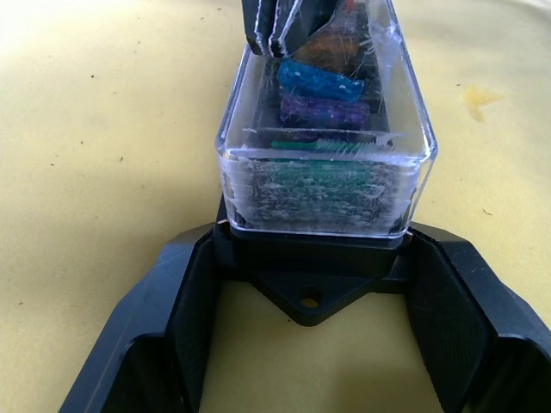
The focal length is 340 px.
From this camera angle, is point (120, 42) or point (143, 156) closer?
point (143, 156)

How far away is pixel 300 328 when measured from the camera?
0.086m

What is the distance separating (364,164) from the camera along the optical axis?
0.062 meters

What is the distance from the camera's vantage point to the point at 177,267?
6.8cm

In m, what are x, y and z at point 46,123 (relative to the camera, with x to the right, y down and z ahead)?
(-0.084, -0.029, 0.125)

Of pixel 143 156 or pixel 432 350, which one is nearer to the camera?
pixel 432 350

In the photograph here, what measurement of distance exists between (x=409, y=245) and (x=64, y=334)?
87 mm

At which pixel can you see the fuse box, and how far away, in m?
(310, 259), 0.077 m

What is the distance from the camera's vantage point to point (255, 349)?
83 mm

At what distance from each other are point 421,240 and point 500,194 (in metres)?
0.060

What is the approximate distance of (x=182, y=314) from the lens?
0.061 m

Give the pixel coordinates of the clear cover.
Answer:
(326, 146)

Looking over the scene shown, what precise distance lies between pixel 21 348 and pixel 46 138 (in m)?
0.074

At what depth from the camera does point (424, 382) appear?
7.9 cm

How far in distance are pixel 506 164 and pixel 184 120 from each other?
12.4 centimetres

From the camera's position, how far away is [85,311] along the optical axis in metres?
0.085

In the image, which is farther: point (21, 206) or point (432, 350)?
point (21, 206)

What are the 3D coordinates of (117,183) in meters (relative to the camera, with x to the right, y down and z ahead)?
(-0.050, -0.006, 0.109)

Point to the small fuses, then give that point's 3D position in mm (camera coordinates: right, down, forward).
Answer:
(321, 81), at (11, -27, 77)

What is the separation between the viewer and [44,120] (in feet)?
0.413
